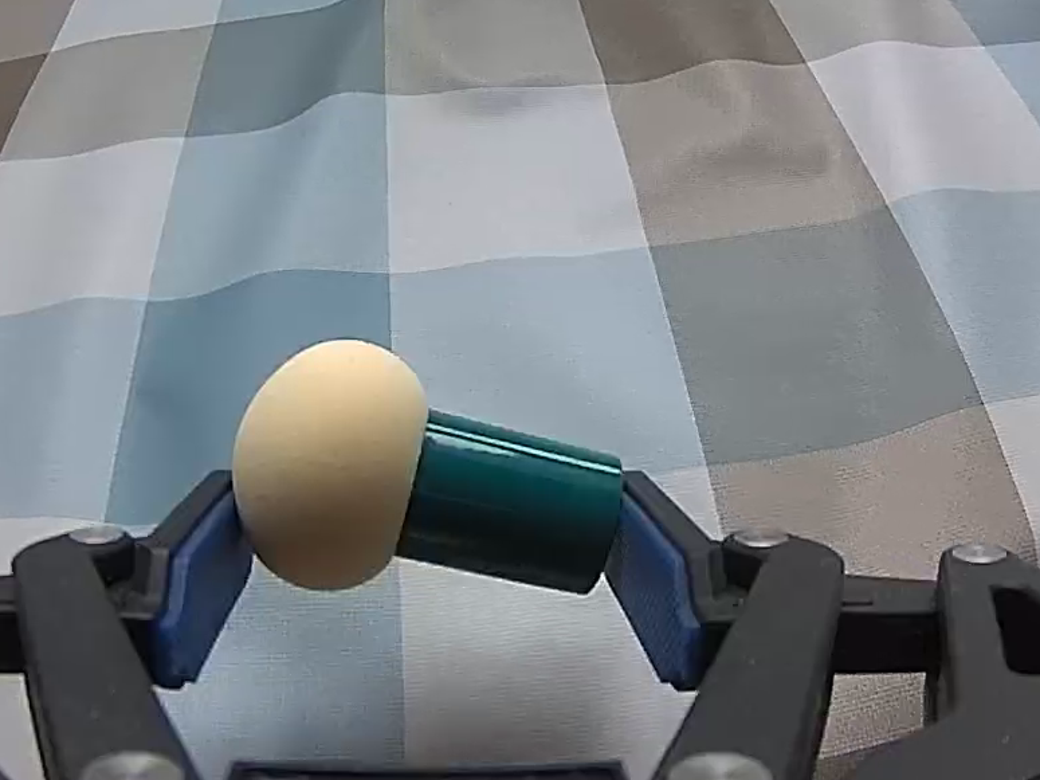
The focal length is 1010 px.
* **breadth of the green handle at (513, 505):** 28 mm.
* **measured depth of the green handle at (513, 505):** 133 mm.
